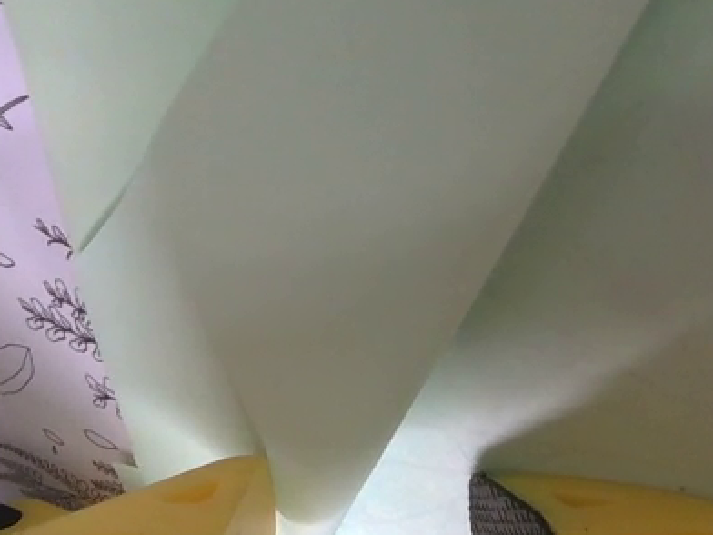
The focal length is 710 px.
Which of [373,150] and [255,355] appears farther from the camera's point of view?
[255,355]

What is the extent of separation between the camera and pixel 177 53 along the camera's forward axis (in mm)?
75

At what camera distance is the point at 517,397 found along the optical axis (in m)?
0.080

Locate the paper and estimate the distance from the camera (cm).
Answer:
(402,141), 6.8 cm

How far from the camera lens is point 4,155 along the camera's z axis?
9.7cm

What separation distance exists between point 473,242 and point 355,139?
0.016m

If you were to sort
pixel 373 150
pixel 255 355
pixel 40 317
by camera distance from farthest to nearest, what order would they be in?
1. pixel 40 317
2. pixel 255 355
3. pixel 373 150

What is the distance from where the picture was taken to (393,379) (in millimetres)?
87

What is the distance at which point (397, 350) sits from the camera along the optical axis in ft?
0.274

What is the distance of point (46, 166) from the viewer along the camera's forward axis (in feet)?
0.310

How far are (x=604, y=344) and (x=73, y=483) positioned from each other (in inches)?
4.38

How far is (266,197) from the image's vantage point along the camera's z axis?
0.079 meters

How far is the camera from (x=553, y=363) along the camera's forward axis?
76 millimetres

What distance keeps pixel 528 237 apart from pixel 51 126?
6.1cm

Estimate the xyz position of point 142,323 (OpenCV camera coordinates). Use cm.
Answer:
(-3.0, 0.8, 10.2)

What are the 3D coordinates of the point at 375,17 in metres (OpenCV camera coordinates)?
(0.002, -0.023, 0.062)

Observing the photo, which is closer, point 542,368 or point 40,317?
point 542,368

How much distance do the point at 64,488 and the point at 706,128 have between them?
0.136m
